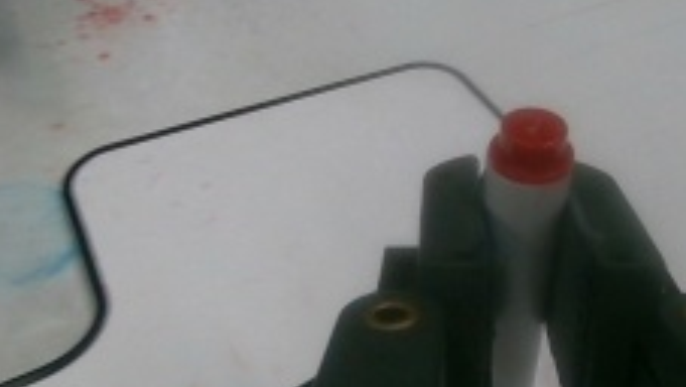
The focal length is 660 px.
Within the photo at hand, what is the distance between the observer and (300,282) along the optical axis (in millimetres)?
210

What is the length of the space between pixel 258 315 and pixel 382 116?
0.10 m

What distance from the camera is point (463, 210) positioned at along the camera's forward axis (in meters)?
0.09

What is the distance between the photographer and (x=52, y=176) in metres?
0.25

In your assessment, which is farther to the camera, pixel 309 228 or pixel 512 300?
pixel 309 228

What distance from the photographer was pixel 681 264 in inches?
8.44

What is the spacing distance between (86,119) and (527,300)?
221 mm

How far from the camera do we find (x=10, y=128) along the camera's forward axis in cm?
26.6

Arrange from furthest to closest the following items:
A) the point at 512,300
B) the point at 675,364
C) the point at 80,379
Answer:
the point at 80,379, the point at 512,300, the point at 675,364

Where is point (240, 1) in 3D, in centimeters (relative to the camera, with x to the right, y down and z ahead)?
(-4.7, -9.2, 32.9)

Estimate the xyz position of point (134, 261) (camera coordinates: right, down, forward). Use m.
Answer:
(-0.063, 0.021, 0.217)

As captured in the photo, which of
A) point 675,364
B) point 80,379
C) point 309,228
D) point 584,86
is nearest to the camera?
point 675,364

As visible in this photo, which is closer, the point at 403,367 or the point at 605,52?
the point at 403,367

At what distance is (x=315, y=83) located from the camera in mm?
285

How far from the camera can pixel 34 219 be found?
235 mm

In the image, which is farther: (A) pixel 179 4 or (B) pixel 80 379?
(A) pixel 179 4

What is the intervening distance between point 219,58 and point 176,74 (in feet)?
0.06

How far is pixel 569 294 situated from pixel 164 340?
143mm

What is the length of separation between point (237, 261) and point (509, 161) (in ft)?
0.48

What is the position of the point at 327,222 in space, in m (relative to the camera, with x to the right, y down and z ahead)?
(-0.004, 0.010, 0.227)

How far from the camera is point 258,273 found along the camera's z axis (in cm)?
21.3

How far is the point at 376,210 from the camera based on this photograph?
9.06 inches
